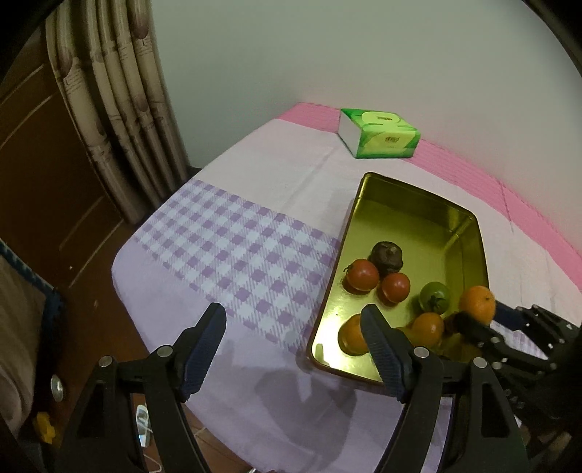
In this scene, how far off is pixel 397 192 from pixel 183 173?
3.506 ft

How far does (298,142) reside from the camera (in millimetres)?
386

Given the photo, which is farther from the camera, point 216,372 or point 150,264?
point 150,264

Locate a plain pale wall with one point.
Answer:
(364, 55)

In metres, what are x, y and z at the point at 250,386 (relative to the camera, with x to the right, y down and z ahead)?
(-0.037, 0.125, 0.170)

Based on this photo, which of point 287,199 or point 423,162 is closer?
point 287,199

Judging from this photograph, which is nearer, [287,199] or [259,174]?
[287,199]

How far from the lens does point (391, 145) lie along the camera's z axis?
1.126 ft

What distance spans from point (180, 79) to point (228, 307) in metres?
0.907

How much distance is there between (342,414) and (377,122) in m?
0.417

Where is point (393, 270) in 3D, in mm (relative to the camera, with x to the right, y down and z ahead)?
(106, 25, 216)

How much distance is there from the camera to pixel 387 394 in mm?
162

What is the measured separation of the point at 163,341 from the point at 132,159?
880mm

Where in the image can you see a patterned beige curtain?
(120, 109)

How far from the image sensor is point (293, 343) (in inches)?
7.67

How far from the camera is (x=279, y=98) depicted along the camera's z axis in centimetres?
54.6

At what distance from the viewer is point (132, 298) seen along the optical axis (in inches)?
8.34

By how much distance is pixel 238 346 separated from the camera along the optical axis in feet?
0.630

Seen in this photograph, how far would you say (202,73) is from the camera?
56.7 cm

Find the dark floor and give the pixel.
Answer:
(91, 273)
